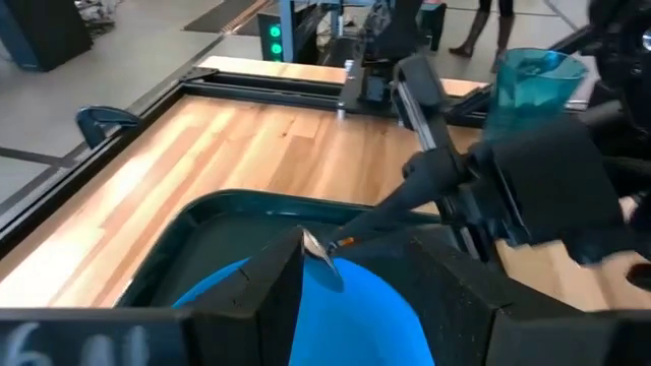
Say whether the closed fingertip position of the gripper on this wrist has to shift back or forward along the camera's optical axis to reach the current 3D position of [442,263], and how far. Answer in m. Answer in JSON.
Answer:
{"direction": "back", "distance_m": 0.032}

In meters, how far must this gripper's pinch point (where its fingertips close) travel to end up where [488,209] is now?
0.098

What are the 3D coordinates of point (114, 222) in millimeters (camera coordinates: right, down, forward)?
(-261, 44, 400)

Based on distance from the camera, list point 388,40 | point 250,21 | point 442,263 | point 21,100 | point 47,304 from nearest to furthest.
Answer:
point 442,263, point 47,304, point 388,40, point 21,100, point 250,21

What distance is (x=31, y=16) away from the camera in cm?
261.2

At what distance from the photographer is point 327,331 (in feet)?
0.978

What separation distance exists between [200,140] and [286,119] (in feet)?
0.479

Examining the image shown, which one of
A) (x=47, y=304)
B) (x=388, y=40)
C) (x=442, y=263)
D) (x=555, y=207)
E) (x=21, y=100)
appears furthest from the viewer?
(x=21, y=100)

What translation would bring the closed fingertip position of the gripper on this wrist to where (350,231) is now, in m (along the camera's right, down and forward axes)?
(0.005, 0.010, 0.104)

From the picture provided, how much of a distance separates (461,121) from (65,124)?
101.22 inches

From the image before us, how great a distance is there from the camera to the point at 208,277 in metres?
0.338

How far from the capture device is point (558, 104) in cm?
36.9

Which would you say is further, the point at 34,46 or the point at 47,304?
the point at 34,46

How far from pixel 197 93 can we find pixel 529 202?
61.7cm

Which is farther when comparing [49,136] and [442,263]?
[49,136]

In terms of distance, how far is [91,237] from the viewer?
381 mm

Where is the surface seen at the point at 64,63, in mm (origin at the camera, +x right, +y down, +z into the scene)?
(-2327, -1083, 2882)

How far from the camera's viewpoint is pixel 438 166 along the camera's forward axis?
18.6cm

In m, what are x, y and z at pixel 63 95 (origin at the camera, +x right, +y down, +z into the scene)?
(-2.000, -0.688, 2.467)

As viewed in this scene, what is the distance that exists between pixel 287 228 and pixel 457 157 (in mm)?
246

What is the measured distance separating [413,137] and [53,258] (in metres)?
0.502

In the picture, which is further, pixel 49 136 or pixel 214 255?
pixel 49 136

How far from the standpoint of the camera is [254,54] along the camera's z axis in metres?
3.007

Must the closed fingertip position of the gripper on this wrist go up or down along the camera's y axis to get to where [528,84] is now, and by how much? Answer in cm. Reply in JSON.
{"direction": "up", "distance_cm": 13.3}

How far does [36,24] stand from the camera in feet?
8.698

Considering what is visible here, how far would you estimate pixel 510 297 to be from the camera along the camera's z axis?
62mm

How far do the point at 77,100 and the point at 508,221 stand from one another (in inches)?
119.86
